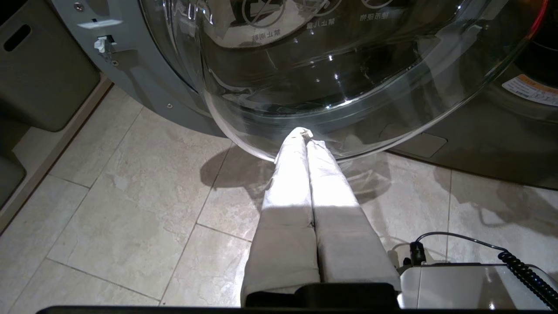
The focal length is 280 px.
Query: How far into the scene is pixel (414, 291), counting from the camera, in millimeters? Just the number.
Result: 497
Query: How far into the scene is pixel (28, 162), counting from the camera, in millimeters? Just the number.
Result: 848
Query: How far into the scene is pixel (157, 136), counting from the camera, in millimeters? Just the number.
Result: 944
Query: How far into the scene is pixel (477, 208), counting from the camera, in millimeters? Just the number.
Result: 807
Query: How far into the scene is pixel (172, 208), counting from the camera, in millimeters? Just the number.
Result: 835
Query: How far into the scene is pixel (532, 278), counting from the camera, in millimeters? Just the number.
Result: 490
